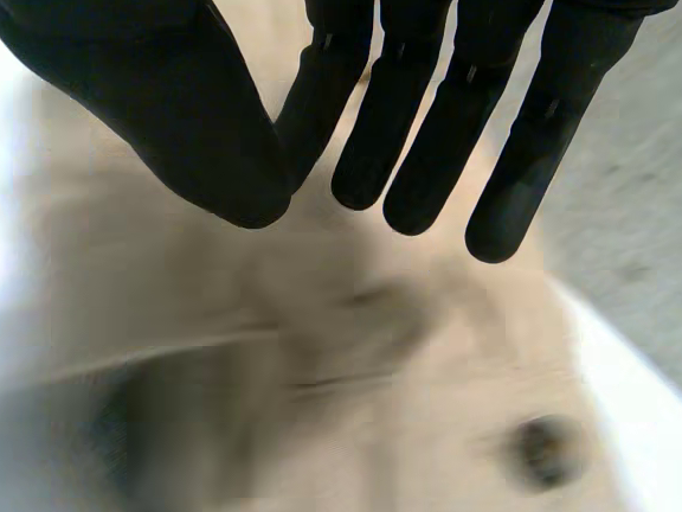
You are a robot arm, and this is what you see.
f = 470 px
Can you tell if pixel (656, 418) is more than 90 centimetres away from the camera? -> No.
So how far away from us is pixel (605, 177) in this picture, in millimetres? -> That's 605 millimetres.
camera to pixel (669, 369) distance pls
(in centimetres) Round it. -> Roughly 59 centimetres.
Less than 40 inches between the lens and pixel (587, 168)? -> Yes.
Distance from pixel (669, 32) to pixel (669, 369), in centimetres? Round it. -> Estimated: 42 centimetres.
